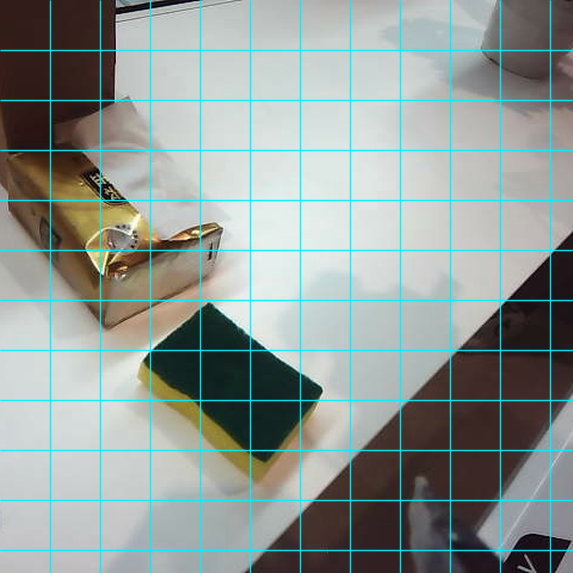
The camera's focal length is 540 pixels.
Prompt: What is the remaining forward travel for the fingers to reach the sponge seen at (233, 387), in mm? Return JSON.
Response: {"estimate_mm": 210}

